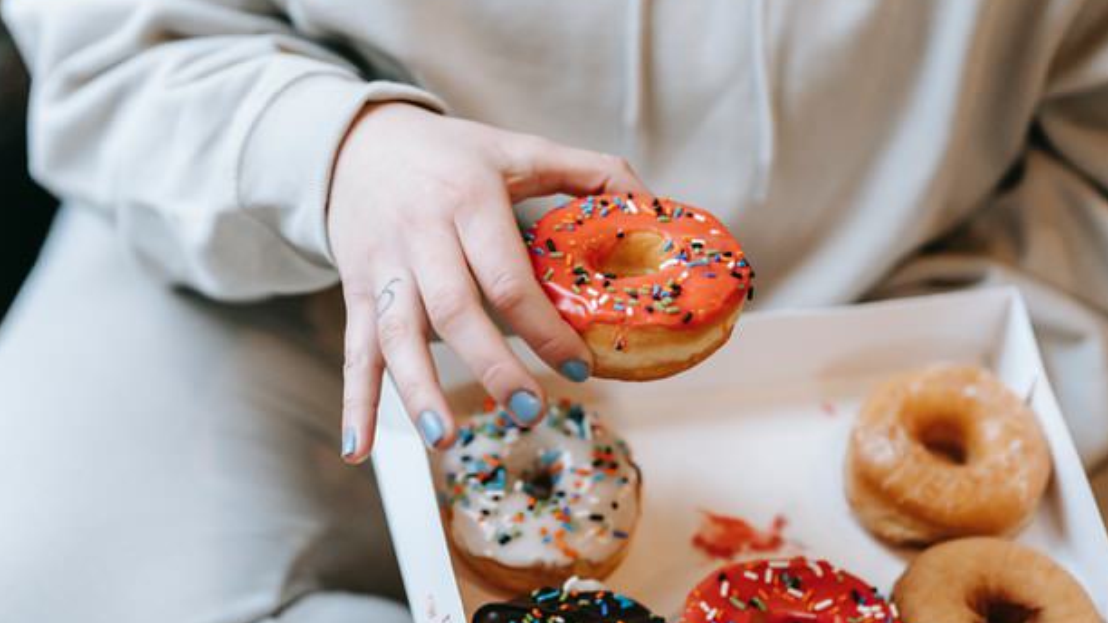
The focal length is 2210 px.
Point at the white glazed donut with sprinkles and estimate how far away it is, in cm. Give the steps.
Pixel: (538, 497)
Edge pixels: (440, 495), (639, 500)
Span in the image = sqrt((639 - 440)**2 + (500 - 495)**2) = 199 px
Physical span ~ 8.6 cm
Depth = focal length * physical span / span in the image = 2210 * 8.6 / 199 = 95.5 cm
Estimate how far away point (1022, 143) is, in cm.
104.2
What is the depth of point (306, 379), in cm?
103.6
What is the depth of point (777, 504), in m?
0.981
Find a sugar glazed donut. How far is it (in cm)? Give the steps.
Pixel: (641, 281)
Edge pixels: (529, 232), (734, 321)
Span in the image = sqrt((734 - 529)**2 + (321 - 232)**2) = 223 px
Physical span ~ 8.6 cm
Depth = focal length * physical span / span in the image = 2210 * 8.6 / 223 = 85.2 cm
